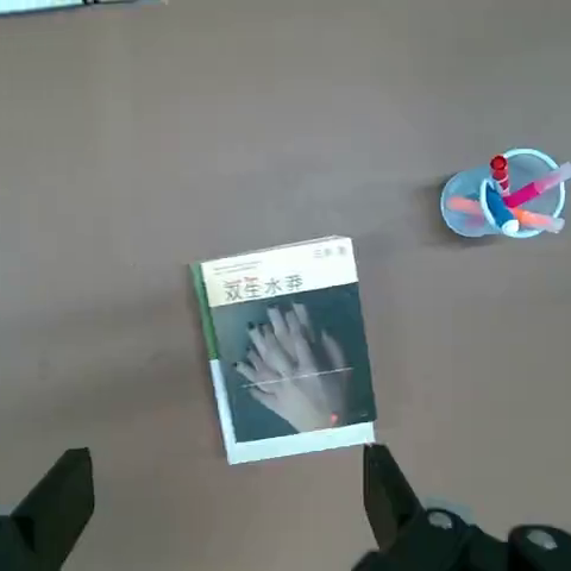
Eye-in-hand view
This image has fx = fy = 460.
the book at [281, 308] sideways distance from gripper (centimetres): right: 3.4
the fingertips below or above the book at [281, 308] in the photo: below
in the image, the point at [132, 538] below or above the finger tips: below
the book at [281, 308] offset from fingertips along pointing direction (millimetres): 355
